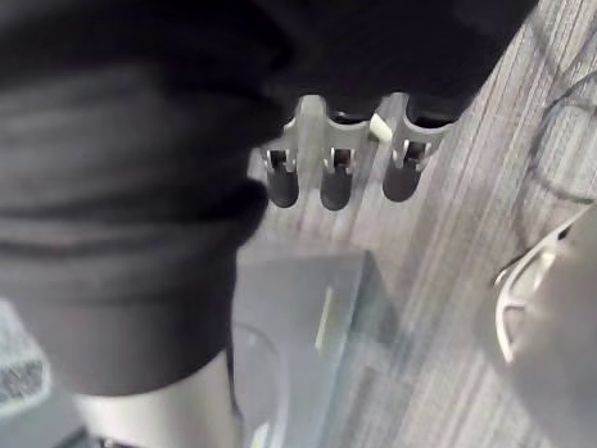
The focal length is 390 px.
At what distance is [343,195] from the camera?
198mm

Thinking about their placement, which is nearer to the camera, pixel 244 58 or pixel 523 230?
pixel 244 58

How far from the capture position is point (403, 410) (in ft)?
2.161

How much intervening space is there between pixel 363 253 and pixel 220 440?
0.622 m

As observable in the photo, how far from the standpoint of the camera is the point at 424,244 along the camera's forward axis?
2.068 feet

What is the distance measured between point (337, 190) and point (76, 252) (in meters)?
0.151

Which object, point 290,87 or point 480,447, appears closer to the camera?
point 290,87

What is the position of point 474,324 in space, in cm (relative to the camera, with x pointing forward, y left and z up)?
(59.7, -28.1, -16.0)

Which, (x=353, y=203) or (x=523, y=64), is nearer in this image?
(x=523, y=64)

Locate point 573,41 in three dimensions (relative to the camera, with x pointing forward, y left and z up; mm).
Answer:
(519, -380, 252)

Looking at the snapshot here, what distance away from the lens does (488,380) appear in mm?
590

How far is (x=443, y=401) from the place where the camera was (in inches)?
24.61

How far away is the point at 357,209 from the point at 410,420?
0.380 m

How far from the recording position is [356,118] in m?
0.146

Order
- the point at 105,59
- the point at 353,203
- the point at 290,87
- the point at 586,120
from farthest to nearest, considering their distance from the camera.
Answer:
the point at 353,203 > the point at 586,120 > the point at 290,87 > the point at 105,59

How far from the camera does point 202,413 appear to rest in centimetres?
6.8

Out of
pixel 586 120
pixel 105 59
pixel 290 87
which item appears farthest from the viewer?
pixel 586 120

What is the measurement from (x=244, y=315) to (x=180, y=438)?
32.9cm

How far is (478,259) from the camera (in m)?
0.592

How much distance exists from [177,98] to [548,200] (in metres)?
0.623

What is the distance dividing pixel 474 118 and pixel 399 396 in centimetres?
48.0

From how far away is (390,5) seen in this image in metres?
0.060

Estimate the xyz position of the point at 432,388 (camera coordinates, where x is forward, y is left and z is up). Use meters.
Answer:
(0.634, -0.227, -0.278)
